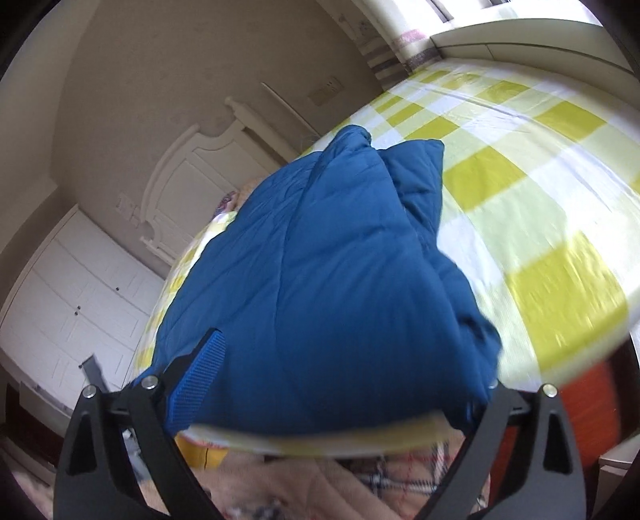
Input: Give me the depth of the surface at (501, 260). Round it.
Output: The camera is 4 in from the surface at (501, 260).
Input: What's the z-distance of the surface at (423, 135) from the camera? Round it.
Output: Close to 9 in.
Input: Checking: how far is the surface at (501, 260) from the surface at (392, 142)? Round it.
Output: I'd say 9 in.
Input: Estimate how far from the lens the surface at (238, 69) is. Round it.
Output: Maybe 37 in.
